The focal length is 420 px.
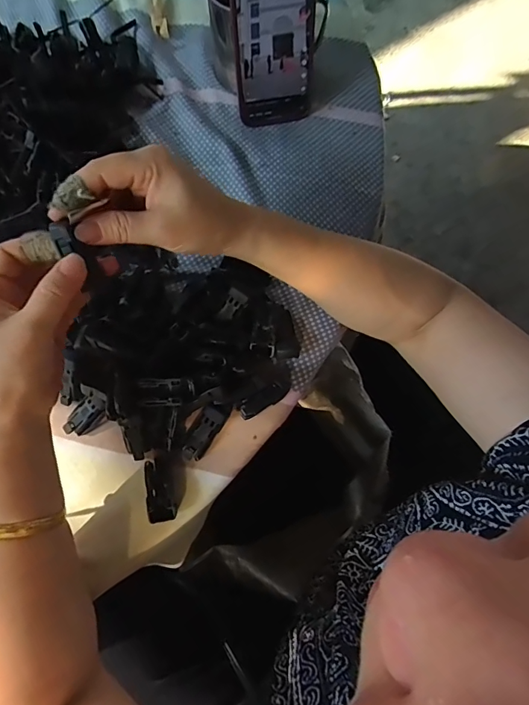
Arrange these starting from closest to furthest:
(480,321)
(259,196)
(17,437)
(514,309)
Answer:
(17,437) < (480,321) < (259,196) < (514,309)

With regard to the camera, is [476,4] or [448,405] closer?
[448,405]

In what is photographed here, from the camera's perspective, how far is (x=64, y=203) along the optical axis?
25.0 centimetres

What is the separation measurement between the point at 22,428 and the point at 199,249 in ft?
0.511

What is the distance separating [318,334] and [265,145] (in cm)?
21.8

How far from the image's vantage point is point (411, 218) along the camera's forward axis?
1.463 metres

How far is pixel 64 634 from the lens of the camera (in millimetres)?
273

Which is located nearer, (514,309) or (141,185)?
(141,185)

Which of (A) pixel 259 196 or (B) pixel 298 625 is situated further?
(A) pixel 259 196

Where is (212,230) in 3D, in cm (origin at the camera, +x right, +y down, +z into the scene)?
(-3.4, -8.1, 27.7)

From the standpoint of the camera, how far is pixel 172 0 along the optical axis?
532 millimetres

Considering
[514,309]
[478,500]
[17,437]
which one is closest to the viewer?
[17,437]

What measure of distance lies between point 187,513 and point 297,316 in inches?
7.56

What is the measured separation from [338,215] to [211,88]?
0.693 ft

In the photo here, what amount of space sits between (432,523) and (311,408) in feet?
1.119

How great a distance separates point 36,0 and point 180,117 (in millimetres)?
271

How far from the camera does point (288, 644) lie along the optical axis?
335 millimetres

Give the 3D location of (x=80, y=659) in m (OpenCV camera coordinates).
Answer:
(-0.123, 0.205, 0.280)

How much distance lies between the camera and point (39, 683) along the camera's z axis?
0.837ft

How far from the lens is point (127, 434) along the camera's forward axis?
32.7 cm

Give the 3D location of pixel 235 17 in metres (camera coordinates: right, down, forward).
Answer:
(-0.026, -0.302, 0.378)

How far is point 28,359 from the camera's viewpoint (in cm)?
24.1

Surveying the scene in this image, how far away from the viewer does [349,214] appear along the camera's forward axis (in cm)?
42.2
